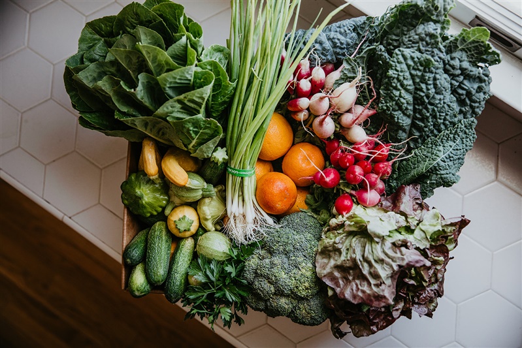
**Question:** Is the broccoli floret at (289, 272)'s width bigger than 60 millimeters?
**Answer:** yes

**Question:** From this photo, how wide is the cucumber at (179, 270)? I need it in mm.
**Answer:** 32 millimeters

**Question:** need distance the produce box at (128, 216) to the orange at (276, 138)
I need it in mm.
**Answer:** 291 millimeters

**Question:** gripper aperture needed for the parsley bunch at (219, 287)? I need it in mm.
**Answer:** 111 millimeters

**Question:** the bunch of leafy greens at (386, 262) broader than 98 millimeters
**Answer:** yes

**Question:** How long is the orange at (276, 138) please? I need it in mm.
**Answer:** 78 millimeters

